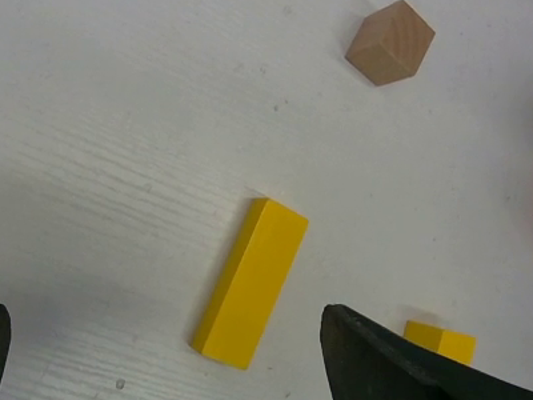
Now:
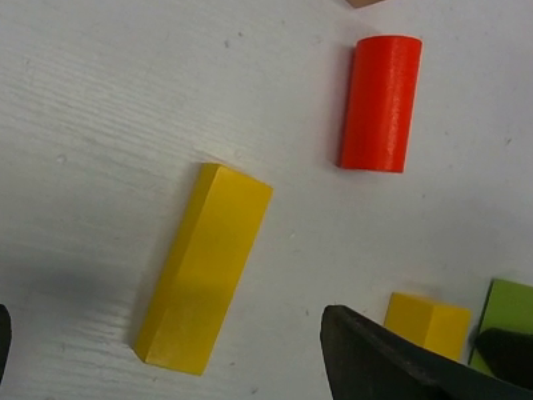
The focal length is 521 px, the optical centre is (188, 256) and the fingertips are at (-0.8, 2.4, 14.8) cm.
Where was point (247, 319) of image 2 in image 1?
[286, 328]
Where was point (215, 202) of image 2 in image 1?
[262, 229]
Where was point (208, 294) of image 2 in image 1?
[254, 302]
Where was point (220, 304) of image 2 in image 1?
[263, 312]
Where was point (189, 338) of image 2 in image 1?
[237, 337]
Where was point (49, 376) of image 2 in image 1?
[122, 361]
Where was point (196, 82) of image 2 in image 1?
[250, 136]
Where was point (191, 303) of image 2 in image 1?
[239, 309]
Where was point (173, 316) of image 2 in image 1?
[225, 319]
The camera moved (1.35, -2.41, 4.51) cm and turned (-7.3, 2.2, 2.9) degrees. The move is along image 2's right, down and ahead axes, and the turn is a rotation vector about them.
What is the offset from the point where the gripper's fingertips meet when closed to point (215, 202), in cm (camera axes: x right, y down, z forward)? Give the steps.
Same point in image 1: (262, 229)
Lens distortion: small
With the camera's turn undone = (262, 229) rotated by (7.3, -2.2, -2.9) degrees = (239, 159)
Parallax in y = 159 - 202 = -43 px
Pixels from centre = 159 - 256 = -97 px
Depth = (focal length * move down - pixels from centre * move ahead) / parallax = (521 * (-2.41) - (-97) * 4.51) / (-43) = (-1255.61 - (-437.47)) / (-43) = -818.14 / (-43) = 19.0 cm
Right of the camera = (x - centre x) * depth / focal length = (215 - 188) * 19.0 / 521 = 1.0 cm
Down from the camera = (y - centre y) * depth / focal length = (202 - 256) * 19.0 / 521 = -2.0 cm
Offset = (right, down, depth) - fingertips = (1.0, -2.0, 19.0) - (-0.8, 2.4, 14.8) = (1.8, -4.4, 4.2) cm
Between the fingers? no
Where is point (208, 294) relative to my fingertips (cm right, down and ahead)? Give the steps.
Same point in image 1: (254, 302)
Lens distortion: small
With the camera's turn undone = (254, 302) rotated by (7.3, -2.2, -2.9) degrees = (234, 233)
Parallax in y = 233 - 294 = -61 px
Pixels from centre = 233 - 256 = -23 px
Depth = (focal length * move down - pixels from centre * move ahead) / parallax = (521 * (-2.41) - (-23) * 4.51) / (-61) = (-1255.61 - (-103.73)) / (-61) = -1151.88 / (-61) = 18.9 cm
Right of the camera = (x - centre x) * depth / focal length = (208 - 188) * 18.9 / 521 = 0.7 cm
Down from the camera = (y - centre y) * depth / focal length = (294 - 256) * 18.9 / 521 = 1.4 cm
Offset = (right, down, depth) - fingertips = (0.7, 1.4, 18.9) - (-0.8, 2.4, 14.8) = (1.5, -1.0, 4.1) cm
Between the fingers? no
